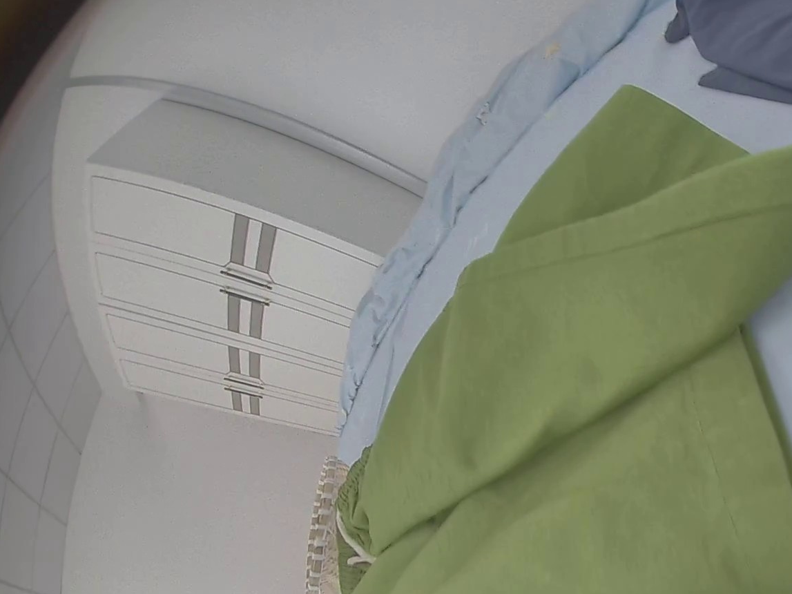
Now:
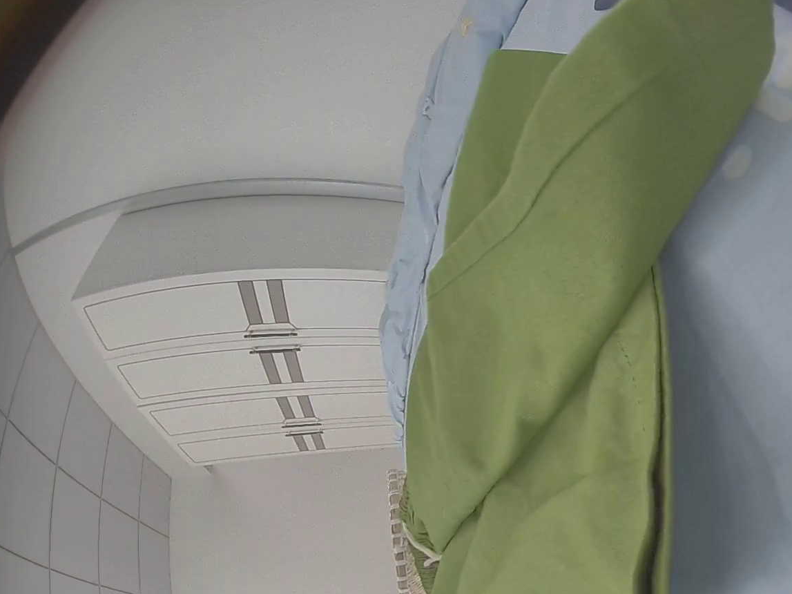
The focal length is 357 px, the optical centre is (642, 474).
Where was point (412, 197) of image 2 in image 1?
[437, 192]
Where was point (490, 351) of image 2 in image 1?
[529, 359]
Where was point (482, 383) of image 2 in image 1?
[507, 389]
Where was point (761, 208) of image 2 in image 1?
out of view
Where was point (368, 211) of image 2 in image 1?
[380, 191]
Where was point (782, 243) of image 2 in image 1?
out of view
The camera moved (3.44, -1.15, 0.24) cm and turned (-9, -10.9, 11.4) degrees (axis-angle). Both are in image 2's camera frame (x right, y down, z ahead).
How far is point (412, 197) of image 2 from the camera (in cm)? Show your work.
In image 1: (437, 192)
Lens distortion: too large to triangulate
Depth ≈ 49.7 cm
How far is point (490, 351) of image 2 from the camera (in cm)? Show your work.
In image 1: (529, 359)
Lens distortion: too large to triangulate
Depth ≈ 14.9 cm
